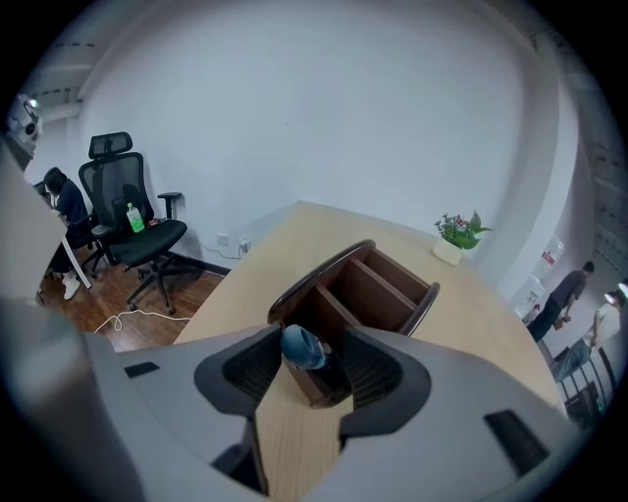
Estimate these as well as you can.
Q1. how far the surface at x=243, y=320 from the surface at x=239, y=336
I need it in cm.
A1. Roughly 12.7 centimetres.

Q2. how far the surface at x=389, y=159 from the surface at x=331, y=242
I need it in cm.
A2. Roughly 57.8 centimetres.

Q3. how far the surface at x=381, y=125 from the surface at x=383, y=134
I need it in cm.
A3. Roughly 4.9 centimetres.

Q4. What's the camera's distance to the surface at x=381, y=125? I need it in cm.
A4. Roughly 54.2 centimetres.

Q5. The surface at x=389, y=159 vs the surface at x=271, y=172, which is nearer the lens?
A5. The surface at x=389, y=159.

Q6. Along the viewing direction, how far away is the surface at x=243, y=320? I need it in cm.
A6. Roughly 18.5 centimetres.

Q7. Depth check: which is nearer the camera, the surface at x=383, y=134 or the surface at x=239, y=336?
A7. The surface at x=239, y=336.

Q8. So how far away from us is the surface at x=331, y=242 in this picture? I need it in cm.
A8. Roughly 42.9 centimetres.

